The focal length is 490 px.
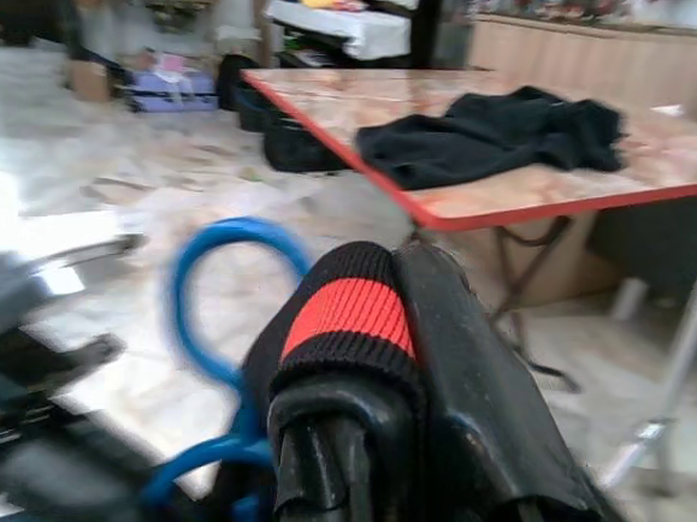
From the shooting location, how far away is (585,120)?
2.307 feet

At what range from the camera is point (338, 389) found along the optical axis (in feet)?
0.201

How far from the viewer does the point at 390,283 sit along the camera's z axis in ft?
0.236

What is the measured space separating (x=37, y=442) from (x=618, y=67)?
1437 millimetres

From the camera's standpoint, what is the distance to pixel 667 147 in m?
0.856

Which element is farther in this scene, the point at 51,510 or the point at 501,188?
the point at 501,188

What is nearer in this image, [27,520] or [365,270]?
[365,270]

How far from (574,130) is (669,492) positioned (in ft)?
2.711

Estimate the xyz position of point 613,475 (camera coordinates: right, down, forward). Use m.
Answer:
(0.452, 0.367, 0.847)

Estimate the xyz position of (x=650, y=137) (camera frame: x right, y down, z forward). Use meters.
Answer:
(0.556, -0.228, 0.899)

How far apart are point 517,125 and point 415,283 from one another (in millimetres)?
772

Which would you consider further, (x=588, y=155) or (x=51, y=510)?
(x=588, y=155)

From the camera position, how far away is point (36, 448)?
0.189 m

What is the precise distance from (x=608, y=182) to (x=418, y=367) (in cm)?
72.7

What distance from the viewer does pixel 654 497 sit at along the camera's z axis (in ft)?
3.369

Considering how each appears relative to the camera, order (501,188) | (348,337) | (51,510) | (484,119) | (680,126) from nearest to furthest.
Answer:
(348,337) → (51,510) → (501,188) → (484,119) → (680,126)

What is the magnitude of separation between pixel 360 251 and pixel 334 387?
0.079 feet

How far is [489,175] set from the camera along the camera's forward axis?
0.670m

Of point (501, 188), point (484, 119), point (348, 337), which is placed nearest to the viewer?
point (348, 337)

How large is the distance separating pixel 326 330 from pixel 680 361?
3.015ft

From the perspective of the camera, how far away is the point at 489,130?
29.96 inches

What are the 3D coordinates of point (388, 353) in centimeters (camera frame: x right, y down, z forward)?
(0.5, 1.2, 6.2)

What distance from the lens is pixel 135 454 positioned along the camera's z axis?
8.34 inches
